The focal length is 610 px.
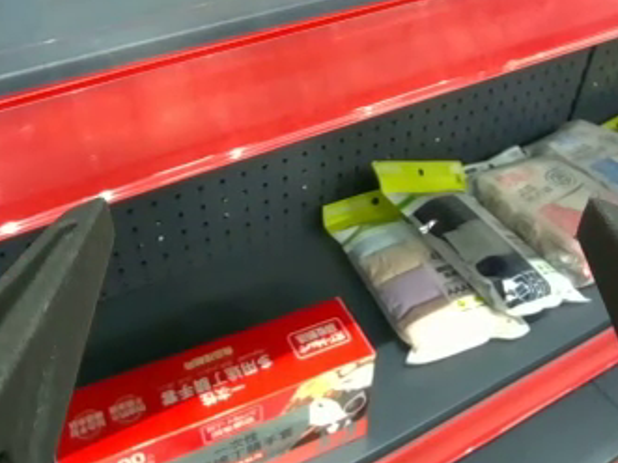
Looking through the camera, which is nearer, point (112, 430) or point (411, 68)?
point (411, 68)

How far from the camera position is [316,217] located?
0.78m

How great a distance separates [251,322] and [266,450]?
198 mm

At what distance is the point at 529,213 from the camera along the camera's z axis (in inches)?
28.56

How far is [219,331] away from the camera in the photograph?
66.8 centimetres

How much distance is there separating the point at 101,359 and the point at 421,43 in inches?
20.63

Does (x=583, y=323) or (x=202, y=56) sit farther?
(x=583, y=323)

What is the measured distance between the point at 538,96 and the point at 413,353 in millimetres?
439

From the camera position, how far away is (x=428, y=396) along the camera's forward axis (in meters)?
0.59

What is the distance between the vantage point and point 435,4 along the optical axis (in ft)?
0.78

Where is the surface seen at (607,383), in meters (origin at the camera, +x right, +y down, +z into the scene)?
(0.518, 0.263, 1.047)

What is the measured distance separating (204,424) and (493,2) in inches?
13.36

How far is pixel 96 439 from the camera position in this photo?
432 millimetres

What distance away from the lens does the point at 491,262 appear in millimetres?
636

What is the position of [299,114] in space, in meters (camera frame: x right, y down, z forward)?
(-0.003, -0.043, 0.224)

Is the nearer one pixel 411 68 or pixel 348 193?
pixel 411 68

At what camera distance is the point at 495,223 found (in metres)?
0.70
